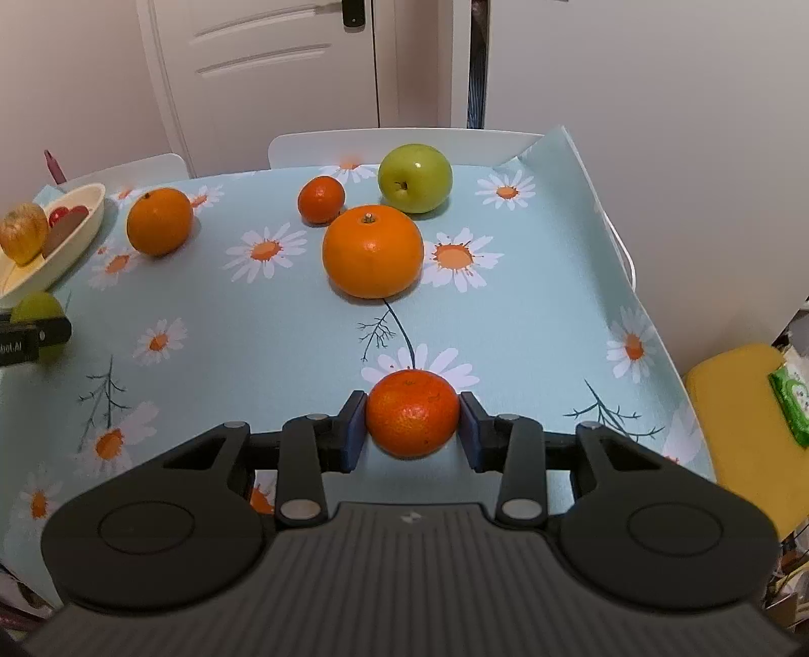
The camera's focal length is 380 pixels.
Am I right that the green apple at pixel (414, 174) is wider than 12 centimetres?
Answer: No
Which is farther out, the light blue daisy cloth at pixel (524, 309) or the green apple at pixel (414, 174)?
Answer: The green apple
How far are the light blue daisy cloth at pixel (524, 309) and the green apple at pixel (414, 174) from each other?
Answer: 120 millimetres
